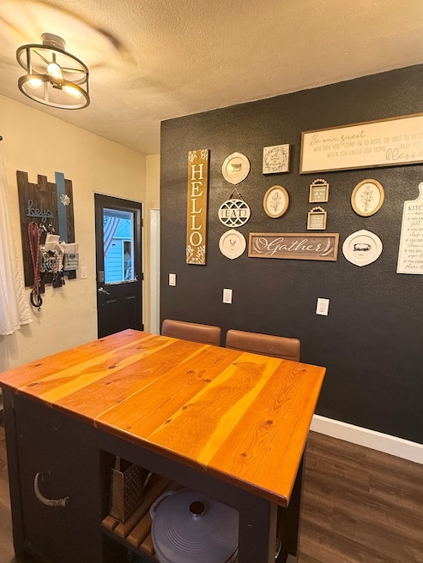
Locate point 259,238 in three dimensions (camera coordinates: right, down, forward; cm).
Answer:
(41, -36, 250)

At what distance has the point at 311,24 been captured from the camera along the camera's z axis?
5.29ft

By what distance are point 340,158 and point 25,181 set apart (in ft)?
8.75

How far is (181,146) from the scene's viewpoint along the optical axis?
279 cm

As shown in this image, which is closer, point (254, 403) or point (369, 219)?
point (254, 403)

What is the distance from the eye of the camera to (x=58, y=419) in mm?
1064

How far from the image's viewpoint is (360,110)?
209 cm

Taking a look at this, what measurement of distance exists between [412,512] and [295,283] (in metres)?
1.58

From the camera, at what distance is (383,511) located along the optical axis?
1.66 metres

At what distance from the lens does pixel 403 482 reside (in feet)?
6.16

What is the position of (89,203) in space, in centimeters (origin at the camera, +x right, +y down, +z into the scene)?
(-137, -87, 329)

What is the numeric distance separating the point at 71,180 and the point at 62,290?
1166mm

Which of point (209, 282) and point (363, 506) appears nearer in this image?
point (363, 506)

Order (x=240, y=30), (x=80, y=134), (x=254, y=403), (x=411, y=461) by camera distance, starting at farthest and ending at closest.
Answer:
(x=80, y=134)
(x=411, y=461)
(x=240, y=30)
(x=254, y=403)

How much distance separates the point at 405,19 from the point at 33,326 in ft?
11.5

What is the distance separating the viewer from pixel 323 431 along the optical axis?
7.78ft

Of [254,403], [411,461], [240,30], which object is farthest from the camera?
[411,461]

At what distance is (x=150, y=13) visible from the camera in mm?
1566

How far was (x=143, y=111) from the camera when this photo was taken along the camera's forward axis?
2.70 meters

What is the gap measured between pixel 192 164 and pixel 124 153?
57.2 inches

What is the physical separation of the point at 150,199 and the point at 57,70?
2.47 meters

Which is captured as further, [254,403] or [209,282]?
[209,282]

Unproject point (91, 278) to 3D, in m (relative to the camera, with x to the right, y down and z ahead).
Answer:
(-1.41, -0.03, 3.42)
